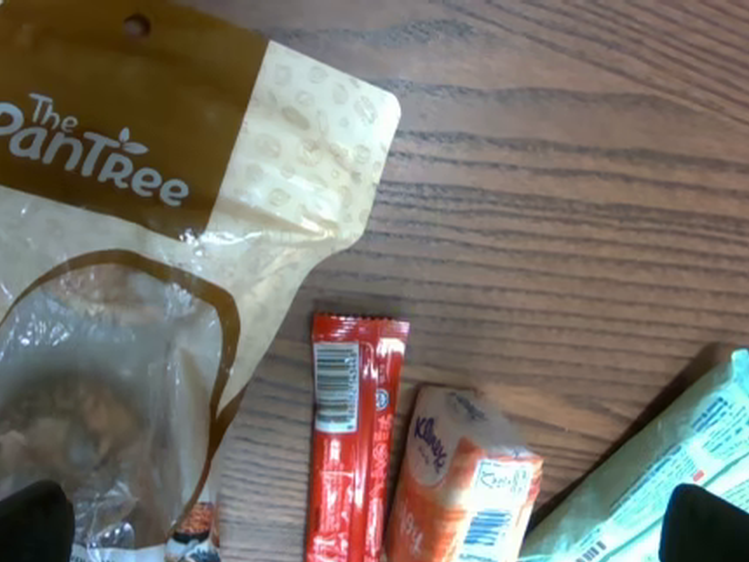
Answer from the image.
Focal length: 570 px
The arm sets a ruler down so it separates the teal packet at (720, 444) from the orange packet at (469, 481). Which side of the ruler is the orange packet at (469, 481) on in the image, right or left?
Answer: Left
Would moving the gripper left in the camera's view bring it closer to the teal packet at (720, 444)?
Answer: No
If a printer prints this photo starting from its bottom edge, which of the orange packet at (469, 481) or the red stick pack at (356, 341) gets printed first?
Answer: The orange packet
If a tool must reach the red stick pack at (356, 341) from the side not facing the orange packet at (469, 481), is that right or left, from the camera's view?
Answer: Left
